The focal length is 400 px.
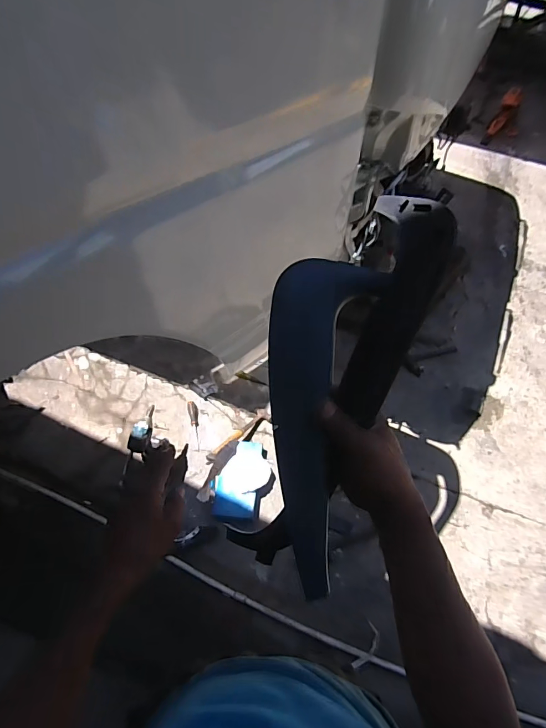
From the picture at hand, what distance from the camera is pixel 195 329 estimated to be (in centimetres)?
157.4

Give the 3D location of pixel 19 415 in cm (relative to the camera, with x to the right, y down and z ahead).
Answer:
(-101.4, 23.1, 164.6)

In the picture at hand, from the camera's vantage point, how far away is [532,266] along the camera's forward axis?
83.61 inches

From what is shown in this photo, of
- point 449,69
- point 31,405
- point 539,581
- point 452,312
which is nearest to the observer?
point 449,69

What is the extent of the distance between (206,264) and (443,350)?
3.648ft

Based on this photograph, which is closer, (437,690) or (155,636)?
(437,690)

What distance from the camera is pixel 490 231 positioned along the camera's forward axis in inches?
86.85

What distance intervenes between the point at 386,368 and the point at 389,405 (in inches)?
53.75

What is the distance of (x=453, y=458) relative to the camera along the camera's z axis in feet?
4.950

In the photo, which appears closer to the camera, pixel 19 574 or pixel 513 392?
pixel 19 574

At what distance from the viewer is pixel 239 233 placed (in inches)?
60.83

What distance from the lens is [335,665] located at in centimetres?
109.3

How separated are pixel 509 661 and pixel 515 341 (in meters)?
1.350

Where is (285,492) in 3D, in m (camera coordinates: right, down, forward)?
(0.013, 0.128, 0.369)

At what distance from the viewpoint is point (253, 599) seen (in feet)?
4.007

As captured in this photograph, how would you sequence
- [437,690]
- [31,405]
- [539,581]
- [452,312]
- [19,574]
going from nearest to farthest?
[437,690] < [539,581] < [19,574] < [31,405] < [452,312]

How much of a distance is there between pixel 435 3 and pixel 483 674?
1.086 m

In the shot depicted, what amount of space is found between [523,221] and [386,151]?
1.783 m

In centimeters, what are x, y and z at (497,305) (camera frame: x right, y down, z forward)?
(113.4, -27.2, 198.1)

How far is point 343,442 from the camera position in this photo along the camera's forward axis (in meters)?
0.375

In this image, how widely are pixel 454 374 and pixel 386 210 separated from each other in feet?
4.952

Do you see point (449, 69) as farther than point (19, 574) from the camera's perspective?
No

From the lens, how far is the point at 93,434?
1.602 meters
